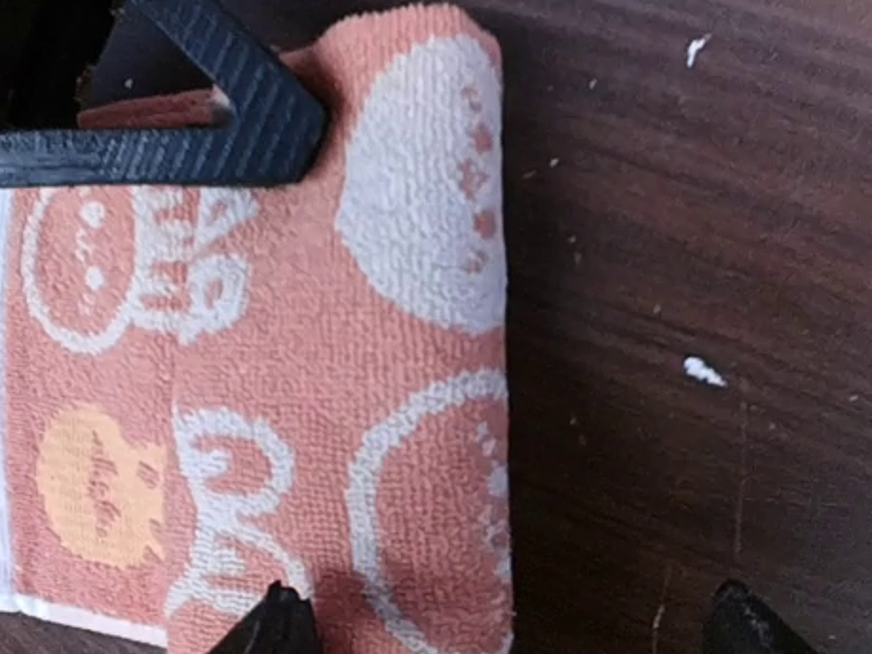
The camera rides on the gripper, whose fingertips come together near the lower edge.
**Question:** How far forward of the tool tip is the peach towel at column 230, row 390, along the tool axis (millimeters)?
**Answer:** ~23 mm

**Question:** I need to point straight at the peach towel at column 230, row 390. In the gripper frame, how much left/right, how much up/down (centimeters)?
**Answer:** Left by 4.7 cm, up by 2.8 cm

